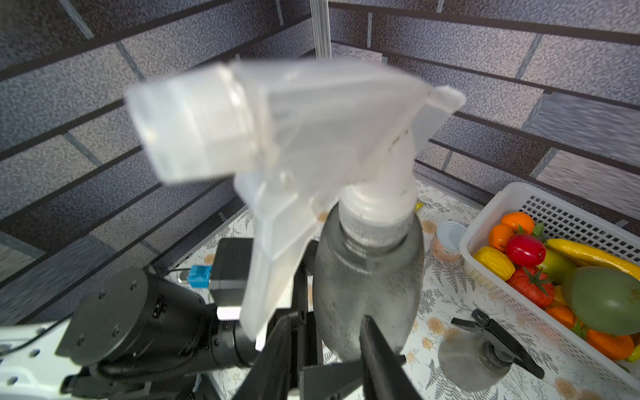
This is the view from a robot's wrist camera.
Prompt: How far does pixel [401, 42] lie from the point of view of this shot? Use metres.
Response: 0.557

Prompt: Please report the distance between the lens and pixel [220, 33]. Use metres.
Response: 0.489

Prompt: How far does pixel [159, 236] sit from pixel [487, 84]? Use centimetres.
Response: 86.5

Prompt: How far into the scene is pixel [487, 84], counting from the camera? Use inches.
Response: 19.2

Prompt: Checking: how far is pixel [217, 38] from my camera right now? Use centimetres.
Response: 48.8

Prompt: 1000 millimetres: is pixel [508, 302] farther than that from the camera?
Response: No

